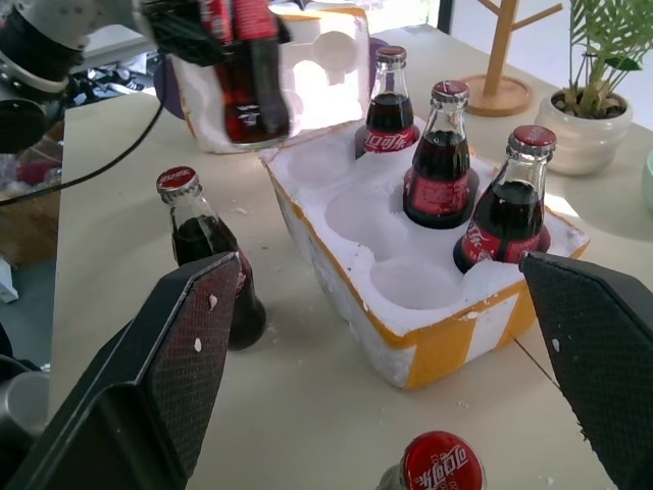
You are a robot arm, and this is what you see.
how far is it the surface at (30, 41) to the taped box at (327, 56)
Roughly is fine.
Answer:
roughly 13 inches
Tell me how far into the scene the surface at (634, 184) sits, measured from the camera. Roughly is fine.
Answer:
It's 19 inches away.
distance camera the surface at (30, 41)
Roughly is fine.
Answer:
Somewhere near 12 inches.
